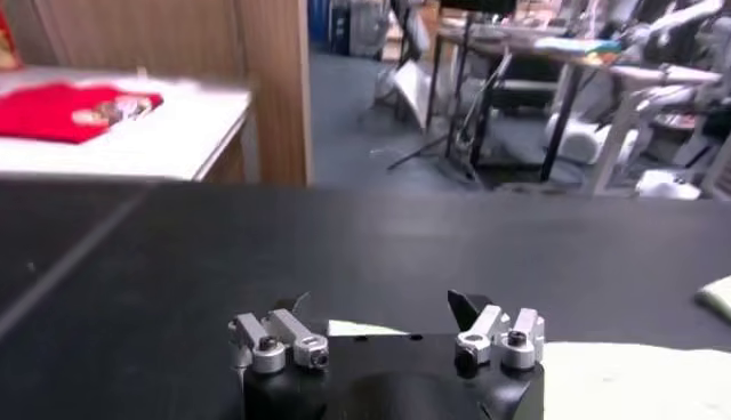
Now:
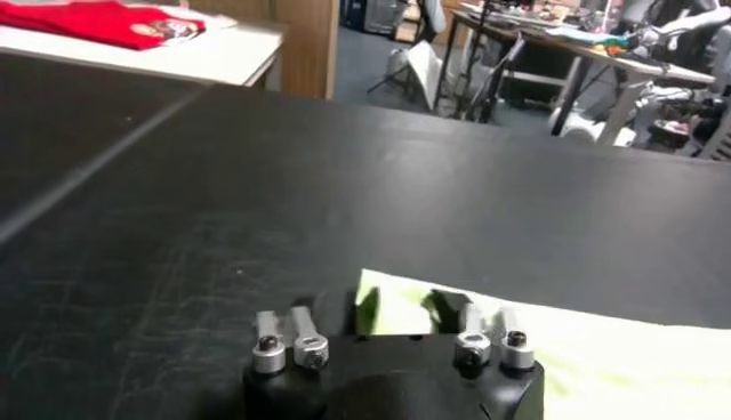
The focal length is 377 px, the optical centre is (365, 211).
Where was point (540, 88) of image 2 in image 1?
[533, 94]
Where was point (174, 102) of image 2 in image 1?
[102, 221]
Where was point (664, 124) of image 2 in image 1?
[666, 119]
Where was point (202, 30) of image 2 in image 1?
[158, 103]
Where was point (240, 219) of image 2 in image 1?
out of view
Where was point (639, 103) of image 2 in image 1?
[639, 107]
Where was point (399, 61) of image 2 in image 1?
[386, 84]
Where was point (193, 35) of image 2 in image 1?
[147, 112]
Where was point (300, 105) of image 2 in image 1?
[259, 200]
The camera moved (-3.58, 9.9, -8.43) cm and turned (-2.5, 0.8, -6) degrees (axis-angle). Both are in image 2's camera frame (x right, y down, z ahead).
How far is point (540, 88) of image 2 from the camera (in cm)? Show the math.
Match in image 1: (533, 94)
Lens distortion: small
Without the rotation = (533, 94) rotated by (2.5, -0.8, 6) degrees = (541, 95)
Parallax in y = 95 - 88 = 7 px, too small to triangulate
Depth by eye ≈ 375.3 cm
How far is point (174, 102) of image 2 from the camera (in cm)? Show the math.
Match in image 1: (102, 221)
Lens distortion: small
Without the rotation = (102, 221) rotated by (2.5, -0.8, 6) degrees = (95, 176)
Parallax in x = 95 - 174 = -79 px
Pixels from centre = 95 - 365 = -270 px
Depth = (focal length · move right - pixels from centre · move ahead) / parallax = (377 · (-3.58) - (-270) · (-8.43)) / (-79) = (-1349.66 - 2276.1) / (-79) = -3625.76 / (-79) = 45.9 cm
